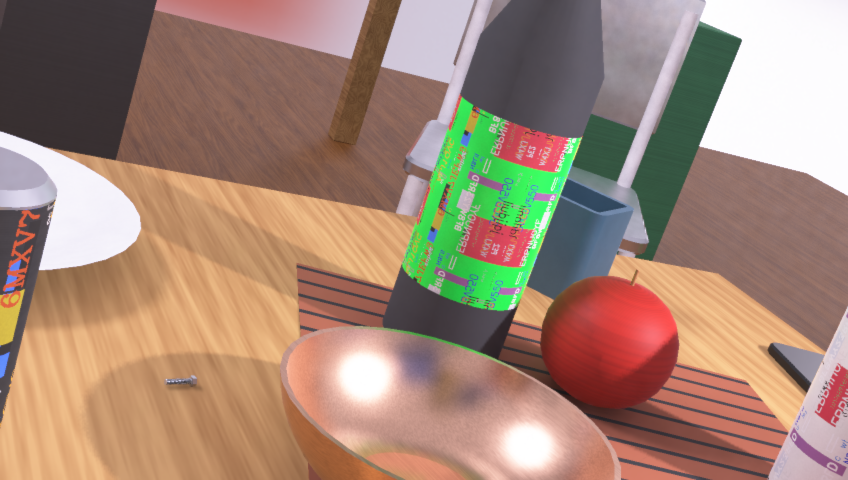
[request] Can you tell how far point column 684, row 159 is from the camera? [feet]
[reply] 11.6 ft
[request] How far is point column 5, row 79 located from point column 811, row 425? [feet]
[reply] 7.0 ft
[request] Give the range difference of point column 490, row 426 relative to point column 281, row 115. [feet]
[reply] -11.1 ft
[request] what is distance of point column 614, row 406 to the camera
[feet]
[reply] 2.3 ft
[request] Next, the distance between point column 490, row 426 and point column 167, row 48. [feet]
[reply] 13.0 ft
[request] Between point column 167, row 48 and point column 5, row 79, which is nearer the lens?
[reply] point column 5, row 79
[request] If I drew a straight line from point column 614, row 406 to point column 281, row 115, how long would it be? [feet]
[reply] 11.0 ft
